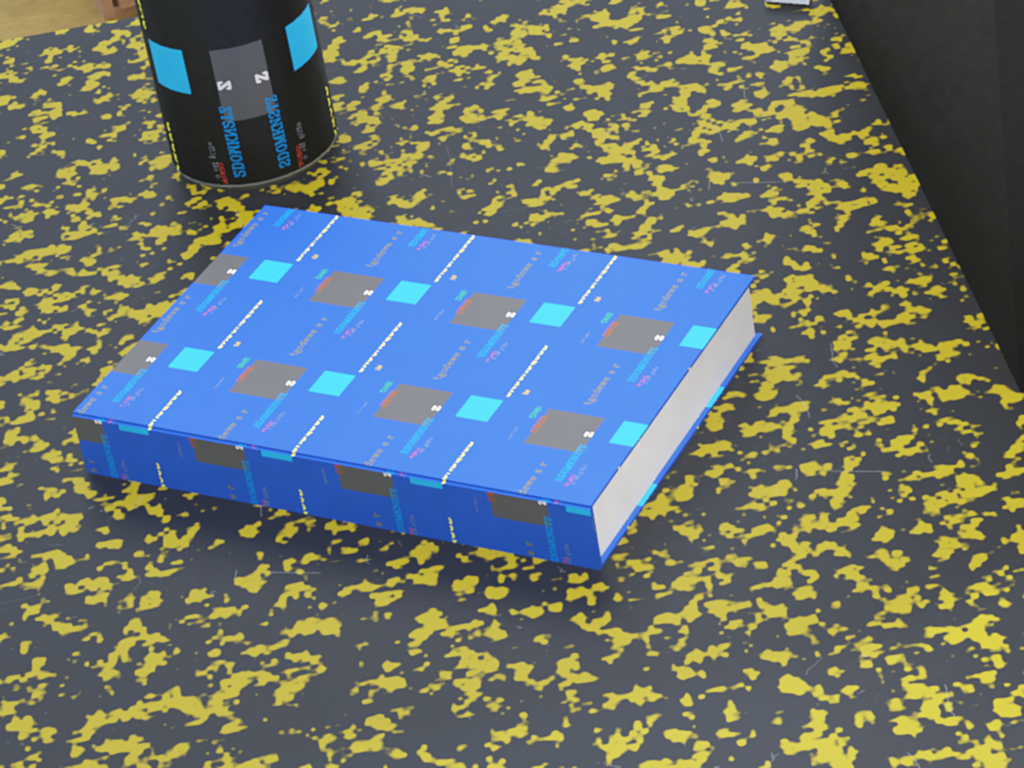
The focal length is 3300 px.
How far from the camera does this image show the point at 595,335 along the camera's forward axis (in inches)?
43.82

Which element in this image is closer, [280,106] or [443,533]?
[443,533]

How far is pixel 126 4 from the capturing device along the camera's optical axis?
119.72 inches

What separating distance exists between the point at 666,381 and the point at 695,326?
3.2 cm

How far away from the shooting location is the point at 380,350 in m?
1.124

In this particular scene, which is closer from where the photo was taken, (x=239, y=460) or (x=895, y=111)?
(x=239, y=460)

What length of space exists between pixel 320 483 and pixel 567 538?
90 millimetres

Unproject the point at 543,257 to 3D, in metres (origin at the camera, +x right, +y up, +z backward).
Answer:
(0.011, 0.044, -1.158)

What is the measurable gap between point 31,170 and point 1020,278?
0.434m

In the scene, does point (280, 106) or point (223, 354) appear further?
point (280, 106)

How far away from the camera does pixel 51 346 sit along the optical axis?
1203mm

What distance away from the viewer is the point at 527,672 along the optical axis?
1013mm

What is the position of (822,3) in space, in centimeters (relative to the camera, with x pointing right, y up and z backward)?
(12.5, 15.3, -132.9)

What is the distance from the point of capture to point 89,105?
4.424ft

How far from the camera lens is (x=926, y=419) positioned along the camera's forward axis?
1090mm

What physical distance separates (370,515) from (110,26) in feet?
1.296

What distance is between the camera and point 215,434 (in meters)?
1.098
